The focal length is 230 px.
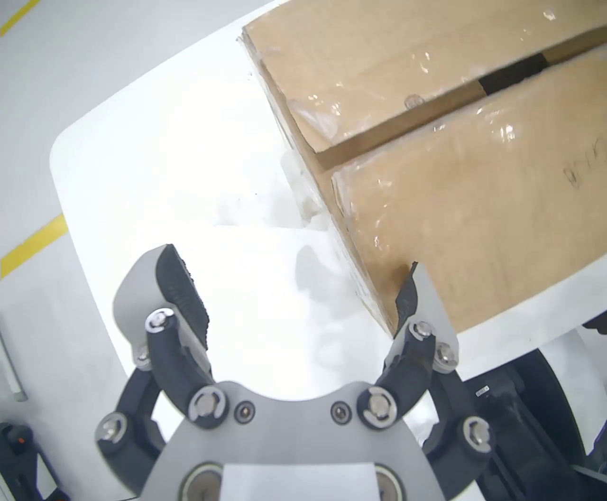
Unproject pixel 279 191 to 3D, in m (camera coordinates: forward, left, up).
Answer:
(0.309, 0.022, 0.083)

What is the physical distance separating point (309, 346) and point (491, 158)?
0.904 feet

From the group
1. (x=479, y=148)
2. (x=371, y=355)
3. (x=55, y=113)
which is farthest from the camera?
(x=55, y=113)

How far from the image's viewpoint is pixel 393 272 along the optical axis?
12.6 centimetres

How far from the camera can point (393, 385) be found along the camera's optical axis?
68 mm

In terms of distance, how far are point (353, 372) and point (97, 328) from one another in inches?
49.32

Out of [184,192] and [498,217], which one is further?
[184,192]

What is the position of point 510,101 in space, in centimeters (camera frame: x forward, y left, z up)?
(11.6, -12.1, 8.5)

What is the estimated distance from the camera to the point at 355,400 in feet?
0.200

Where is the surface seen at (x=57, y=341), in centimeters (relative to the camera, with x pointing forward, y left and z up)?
(103.9, 118.8, -44.2)

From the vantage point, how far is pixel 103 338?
1013 mm

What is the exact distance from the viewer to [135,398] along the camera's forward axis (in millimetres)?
75

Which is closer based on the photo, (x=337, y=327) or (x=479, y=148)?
(x=479, y=148)

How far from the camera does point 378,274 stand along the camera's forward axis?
0.128 m

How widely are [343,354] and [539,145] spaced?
0.283 m

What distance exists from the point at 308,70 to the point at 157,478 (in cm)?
19.7

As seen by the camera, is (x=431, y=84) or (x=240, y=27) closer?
(x=431, y=84)

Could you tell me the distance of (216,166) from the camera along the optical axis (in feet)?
1.043

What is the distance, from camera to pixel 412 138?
12.0 centimetres

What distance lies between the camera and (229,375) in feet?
1.051

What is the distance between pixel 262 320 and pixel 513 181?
0.289m

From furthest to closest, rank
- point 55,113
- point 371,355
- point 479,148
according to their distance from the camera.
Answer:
point 55,113 > point 371,355 > point 479,148

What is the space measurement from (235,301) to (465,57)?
326mm
